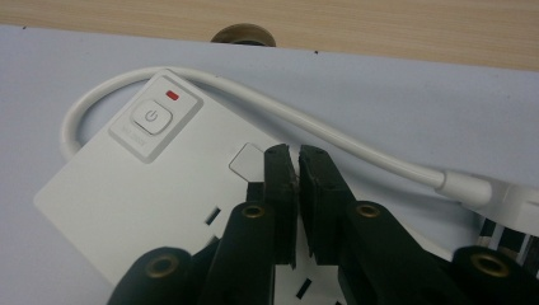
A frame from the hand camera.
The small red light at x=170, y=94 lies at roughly 0.130 m from the camera.
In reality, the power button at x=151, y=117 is 0.012 m wide.
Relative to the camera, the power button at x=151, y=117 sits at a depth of 0.126 m.
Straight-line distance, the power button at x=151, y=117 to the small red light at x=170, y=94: 0.014 m.
